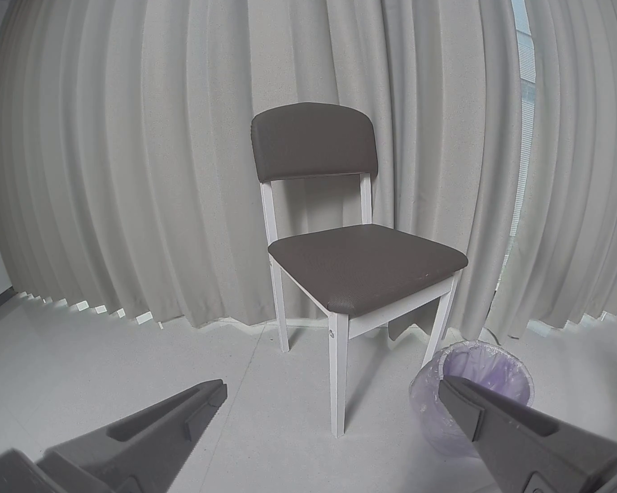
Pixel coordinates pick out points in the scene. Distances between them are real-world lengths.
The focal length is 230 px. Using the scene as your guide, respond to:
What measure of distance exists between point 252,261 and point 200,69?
0.697 m

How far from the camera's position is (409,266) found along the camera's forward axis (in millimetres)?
402

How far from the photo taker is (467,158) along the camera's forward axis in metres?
0.574

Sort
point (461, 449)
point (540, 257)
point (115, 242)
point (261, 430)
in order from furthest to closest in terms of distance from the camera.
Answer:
point (115, 242)
point (540, 257)
point (261, 430)
point (461, 449)

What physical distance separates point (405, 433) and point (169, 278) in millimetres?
1020

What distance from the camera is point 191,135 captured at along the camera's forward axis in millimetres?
733

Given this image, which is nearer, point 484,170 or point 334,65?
point 484,170

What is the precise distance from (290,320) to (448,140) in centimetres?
89.0

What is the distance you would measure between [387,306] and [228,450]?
546 millimetres

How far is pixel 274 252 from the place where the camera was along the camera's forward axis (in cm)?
57.1

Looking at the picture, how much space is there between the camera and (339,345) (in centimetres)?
37.4

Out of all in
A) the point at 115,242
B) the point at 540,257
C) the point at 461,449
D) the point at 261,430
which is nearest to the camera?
the point at 461,449

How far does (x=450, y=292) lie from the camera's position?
0.503m

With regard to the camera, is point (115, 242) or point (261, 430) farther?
point (115, 242)

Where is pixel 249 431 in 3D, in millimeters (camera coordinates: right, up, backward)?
(-170, -494, -508)

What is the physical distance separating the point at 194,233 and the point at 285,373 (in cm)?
60.2

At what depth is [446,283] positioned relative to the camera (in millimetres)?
472

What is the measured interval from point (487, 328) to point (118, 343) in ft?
5.362

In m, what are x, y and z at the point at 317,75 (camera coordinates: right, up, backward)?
(0.018, 0.542, -0.648)

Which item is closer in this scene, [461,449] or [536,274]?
[461,449]

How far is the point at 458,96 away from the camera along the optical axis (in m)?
0.540

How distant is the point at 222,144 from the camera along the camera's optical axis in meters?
0.685

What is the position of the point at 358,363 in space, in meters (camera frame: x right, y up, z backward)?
(0.167, -0.398, -0.720)
